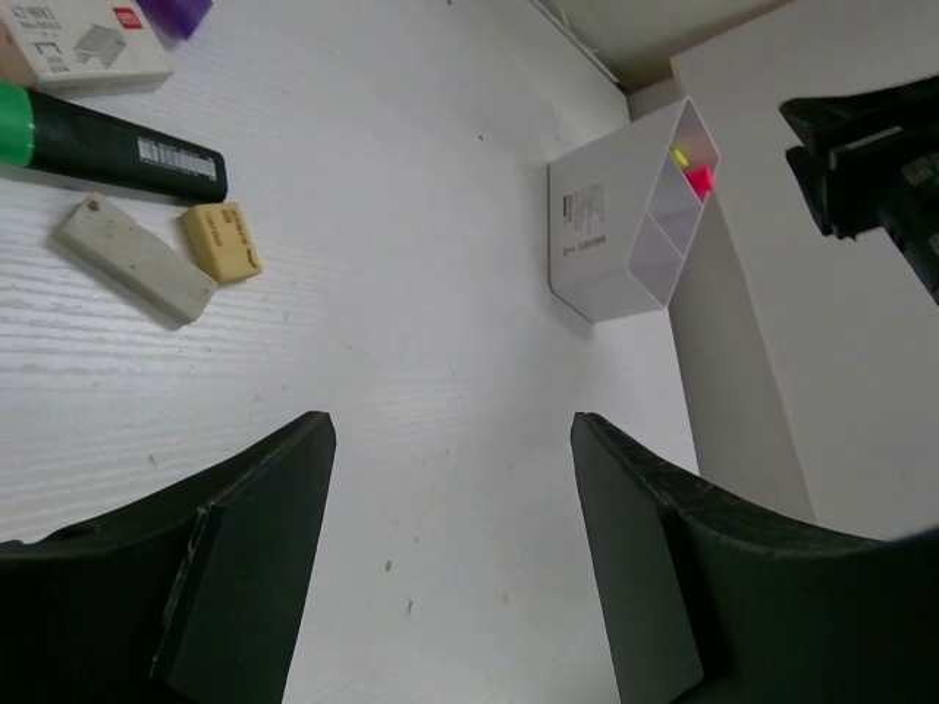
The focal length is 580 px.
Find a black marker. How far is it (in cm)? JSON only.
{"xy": [50, 135], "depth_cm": 19.1}
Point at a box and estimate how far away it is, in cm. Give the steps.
Pixel: (627, 209)
Endpoints: (633, 123), (635, 313)
Size in the image = sqrt((635 - 633)^2 + (313 - 123)^2) = 190 px
True size ≈ 16.6 cm
Distance = focal length * true size / size in the image = 580 * 16.6 / 190 = 50.7 cm
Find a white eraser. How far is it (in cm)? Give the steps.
Pixel: (99, 231)
Endpoints: (120, 284), (155, 234)
Size in the image = sqrt((155 - 120)^2 + (284 - 234)^2) = 61 px
True size ≈ 2.2 cm
Distance = focal length * true size / size in the image = 580 * 2.2 / 61 = 20.9 cm
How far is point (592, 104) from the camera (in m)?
0.682
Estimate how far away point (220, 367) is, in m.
0.242
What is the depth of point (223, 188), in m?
0.246
